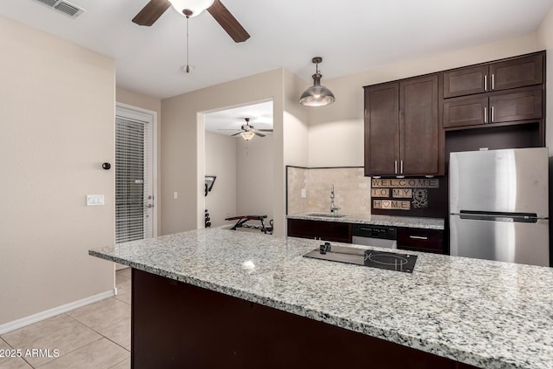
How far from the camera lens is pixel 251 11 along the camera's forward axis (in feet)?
7.71

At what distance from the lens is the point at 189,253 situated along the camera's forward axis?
1482 millimetres

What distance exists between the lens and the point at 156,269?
1228mm

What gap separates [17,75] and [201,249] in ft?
8.26

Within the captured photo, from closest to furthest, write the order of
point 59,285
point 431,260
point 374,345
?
point 374,345
point 431,260
point 59,285

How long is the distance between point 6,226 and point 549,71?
4.89 meters

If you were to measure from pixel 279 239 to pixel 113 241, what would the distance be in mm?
2350

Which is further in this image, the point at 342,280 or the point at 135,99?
the point at 135,99

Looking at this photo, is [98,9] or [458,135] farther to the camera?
[458,135]

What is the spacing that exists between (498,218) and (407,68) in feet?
6.42

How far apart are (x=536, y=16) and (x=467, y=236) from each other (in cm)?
203

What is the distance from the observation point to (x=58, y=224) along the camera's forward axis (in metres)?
2.78

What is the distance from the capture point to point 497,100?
2642 mm

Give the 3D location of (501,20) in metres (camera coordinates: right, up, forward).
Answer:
(2.02, 1.48, 2.52)

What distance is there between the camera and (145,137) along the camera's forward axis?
14.9 feet

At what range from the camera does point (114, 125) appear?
10.7 ft

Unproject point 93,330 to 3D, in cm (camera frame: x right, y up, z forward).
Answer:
(-162, -129, 250)

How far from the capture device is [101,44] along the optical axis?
294cm

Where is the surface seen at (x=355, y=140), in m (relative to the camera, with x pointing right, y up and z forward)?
(1.04, 0.57, 3.68)

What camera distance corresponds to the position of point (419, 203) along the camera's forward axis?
3.29 metres

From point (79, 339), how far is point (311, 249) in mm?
2205

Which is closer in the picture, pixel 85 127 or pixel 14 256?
pixel 14 256

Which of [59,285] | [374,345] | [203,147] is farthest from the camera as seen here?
[203,147]
